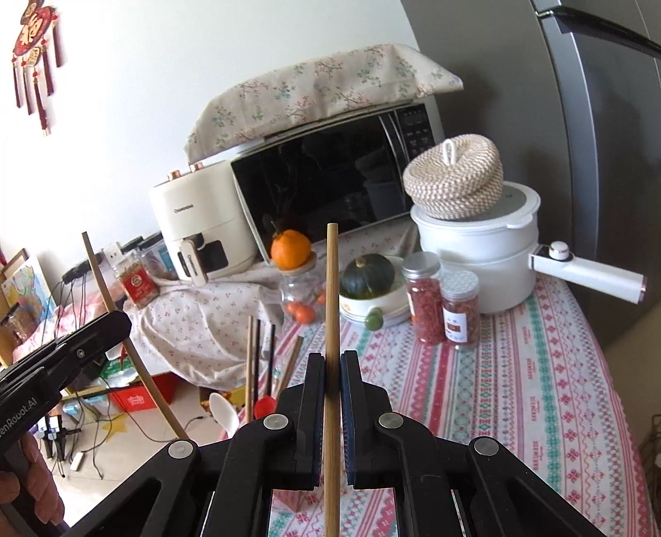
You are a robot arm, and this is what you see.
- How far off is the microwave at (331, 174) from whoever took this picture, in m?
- About 0.631 m.
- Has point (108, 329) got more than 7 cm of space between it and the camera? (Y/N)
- Y
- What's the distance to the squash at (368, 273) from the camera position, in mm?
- Its depth is about 548 mm.
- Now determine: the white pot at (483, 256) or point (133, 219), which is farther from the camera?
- Point (133, 219) is more distant.
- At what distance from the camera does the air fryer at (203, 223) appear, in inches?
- 27.2 in from the camera.
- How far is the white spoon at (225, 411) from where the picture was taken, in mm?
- Roughly 311 mm from the viewpoint.
